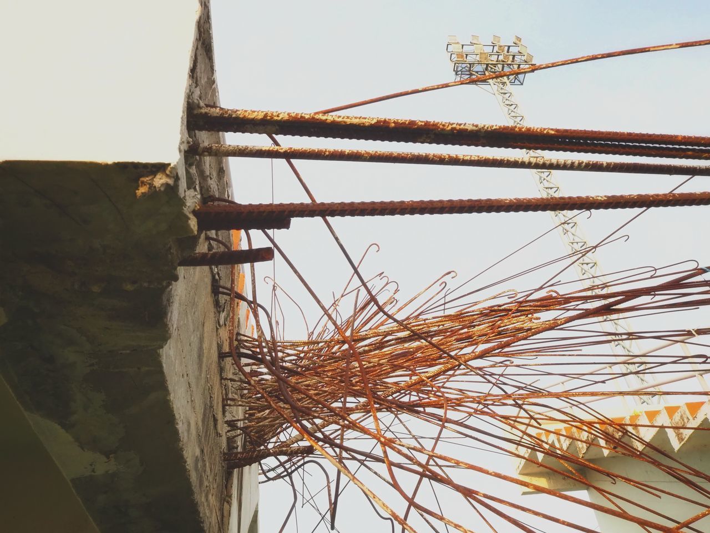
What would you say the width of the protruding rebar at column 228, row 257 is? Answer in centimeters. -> 2.4 cm
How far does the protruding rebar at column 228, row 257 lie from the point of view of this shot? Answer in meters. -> 1.011 m
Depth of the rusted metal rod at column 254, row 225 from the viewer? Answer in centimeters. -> 94.4 cm
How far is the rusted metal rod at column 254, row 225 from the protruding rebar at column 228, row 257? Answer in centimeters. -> 10.8 cm
